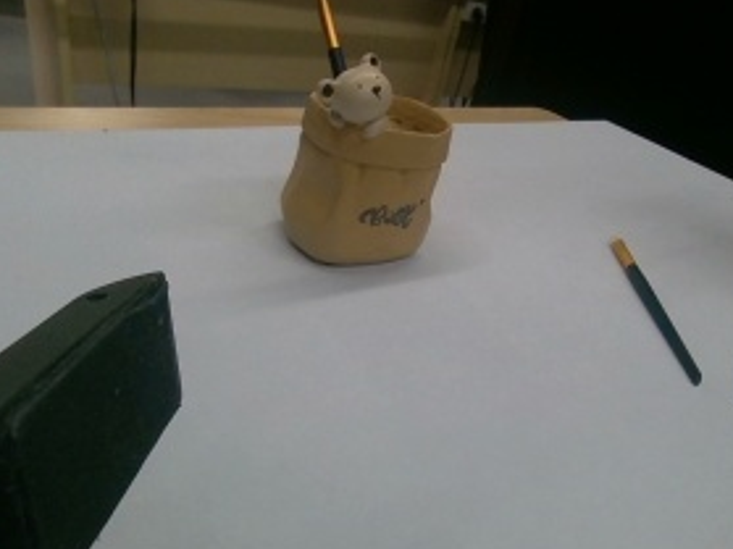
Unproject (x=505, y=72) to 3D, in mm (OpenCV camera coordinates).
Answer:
(389, -562, 1575)

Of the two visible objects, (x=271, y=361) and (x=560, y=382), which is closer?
(x=271, y=361)

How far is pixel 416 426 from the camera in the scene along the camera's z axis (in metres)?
0.221

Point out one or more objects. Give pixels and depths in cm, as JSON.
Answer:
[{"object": "tan pot", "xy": [366, 179], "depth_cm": 28.1}]

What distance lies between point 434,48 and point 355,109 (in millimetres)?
1807

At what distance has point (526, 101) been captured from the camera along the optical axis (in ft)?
5.205

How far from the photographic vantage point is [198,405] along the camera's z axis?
21.0 centimetres

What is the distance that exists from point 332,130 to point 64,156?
7.26 inches

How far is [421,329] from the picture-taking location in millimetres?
275

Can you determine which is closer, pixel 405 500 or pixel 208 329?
pixel 405 500

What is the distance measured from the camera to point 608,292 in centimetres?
34.2

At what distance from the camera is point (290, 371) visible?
23.4 cm

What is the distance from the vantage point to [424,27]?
73.06 inches

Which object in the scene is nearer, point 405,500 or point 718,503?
point 405,500

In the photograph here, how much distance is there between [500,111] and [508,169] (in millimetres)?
262

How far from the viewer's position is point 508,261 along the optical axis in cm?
35.2

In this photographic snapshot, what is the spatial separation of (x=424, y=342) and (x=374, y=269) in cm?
6.3

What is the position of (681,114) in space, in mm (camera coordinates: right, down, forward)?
(697, -354, 1222)
